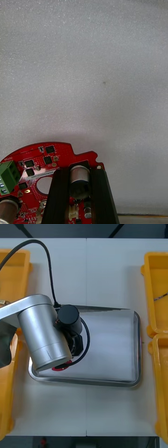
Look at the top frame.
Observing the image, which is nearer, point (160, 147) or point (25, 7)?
point (25, 7)

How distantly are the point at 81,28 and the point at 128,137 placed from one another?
0.112 metres

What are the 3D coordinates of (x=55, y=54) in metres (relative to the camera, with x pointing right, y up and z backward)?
(-0.021, 0.046, -0.116)

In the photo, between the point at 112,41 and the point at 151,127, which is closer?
the point at 112,41

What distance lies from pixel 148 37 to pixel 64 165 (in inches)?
5.07

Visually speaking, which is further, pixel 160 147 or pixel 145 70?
pixel 160 147

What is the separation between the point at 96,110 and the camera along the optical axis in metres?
0.132

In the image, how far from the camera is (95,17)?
111mm

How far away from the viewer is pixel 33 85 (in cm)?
12.1

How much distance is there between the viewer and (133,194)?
6.42 inches

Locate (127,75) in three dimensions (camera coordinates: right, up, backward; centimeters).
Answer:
(4.3, 3.0, -12.5)

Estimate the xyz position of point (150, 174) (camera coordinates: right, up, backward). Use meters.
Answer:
(0.080, -0.076, -0.157)

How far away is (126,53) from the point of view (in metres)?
0.120

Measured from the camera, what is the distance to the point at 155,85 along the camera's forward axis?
129 millimetres

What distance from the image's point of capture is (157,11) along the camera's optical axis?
0.113 meters

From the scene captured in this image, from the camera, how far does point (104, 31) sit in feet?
0.374

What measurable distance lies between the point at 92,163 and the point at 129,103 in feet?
0.216

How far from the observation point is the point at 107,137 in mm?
140

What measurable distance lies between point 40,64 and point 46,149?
0.071 metres

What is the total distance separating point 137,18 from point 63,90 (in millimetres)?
87
